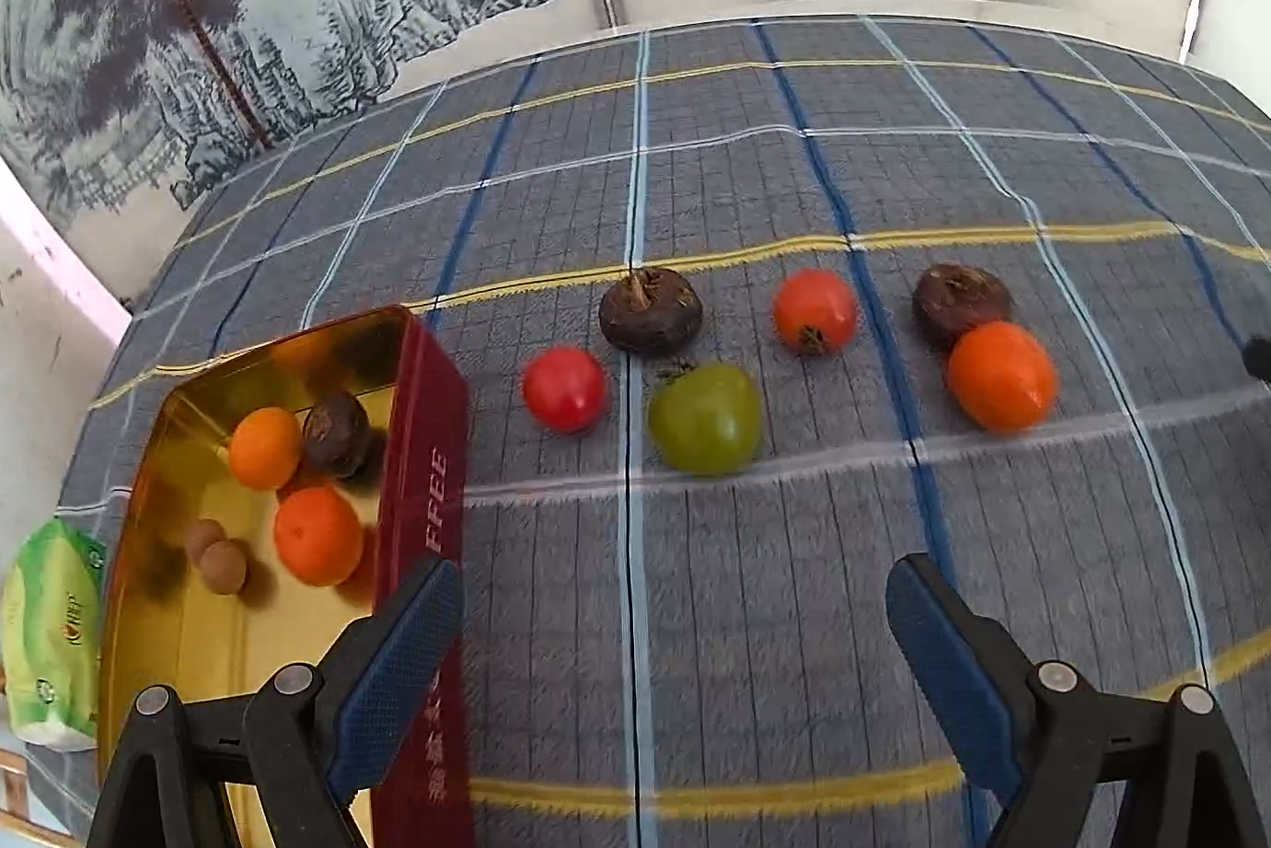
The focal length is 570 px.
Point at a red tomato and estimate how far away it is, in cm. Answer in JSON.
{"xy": [563, 386], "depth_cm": 20.0}
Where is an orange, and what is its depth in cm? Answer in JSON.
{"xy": [1002, 373], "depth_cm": 16.5}
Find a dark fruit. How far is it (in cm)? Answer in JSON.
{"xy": [650, 315], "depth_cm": 21.5}
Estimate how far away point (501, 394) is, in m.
0.23
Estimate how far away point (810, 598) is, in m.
0.17
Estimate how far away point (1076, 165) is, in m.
0.27
